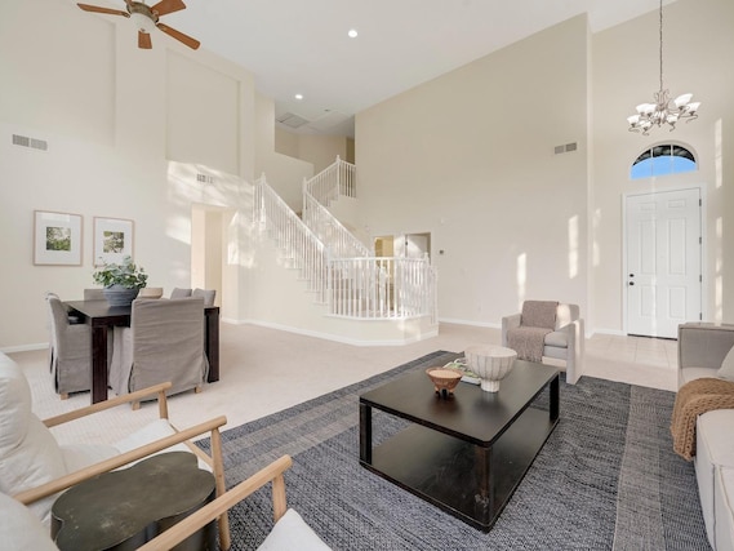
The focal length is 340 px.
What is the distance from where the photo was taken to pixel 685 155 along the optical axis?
533 cm

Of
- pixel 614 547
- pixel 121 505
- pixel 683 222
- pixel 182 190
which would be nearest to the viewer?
pixel 121 505

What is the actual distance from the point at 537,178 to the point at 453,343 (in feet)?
11.5

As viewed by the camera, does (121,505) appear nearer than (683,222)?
Yes

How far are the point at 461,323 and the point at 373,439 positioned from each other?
524 cm

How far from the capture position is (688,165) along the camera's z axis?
5.29 meters

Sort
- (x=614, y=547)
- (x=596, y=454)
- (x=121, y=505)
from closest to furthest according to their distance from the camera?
(x=121, y=505), (x=614, y=547), (x=596, y=454)

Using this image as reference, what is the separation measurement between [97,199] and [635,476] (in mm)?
7110

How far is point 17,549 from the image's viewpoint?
0.55 meters

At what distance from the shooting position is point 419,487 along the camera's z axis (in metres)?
1.77

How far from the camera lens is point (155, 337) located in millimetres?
2864

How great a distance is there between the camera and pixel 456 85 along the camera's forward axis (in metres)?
7.30

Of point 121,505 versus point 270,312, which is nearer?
point 121,505

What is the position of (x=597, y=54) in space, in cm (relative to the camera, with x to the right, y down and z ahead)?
(409, -390, 599)

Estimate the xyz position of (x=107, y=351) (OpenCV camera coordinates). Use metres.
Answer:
(-2.25, 0.66, 2.98)

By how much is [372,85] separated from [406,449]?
806 centimetres

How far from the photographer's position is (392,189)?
28.0ft

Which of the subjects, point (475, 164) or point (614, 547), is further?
point (475, 164)

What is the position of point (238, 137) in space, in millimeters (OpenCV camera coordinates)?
(-2751, -2951, 7293)

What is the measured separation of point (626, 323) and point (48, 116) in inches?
379

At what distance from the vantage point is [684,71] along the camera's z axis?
5.24 metres

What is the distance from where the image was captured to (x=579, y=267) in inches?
225

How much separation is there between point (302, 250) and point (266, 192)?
1.83 meters
